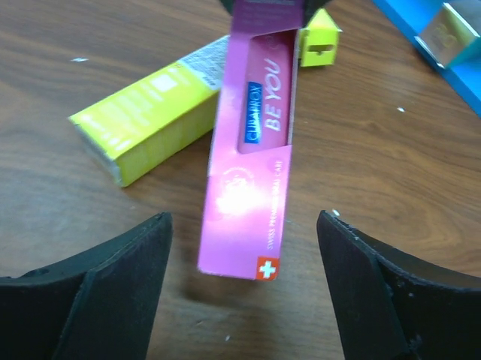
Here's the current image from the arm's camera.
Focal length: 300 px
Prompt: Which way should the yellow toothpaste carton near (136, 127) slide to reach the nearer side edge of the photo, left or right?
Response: left

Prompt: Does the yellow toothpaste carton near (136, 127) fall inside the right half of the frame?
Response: no

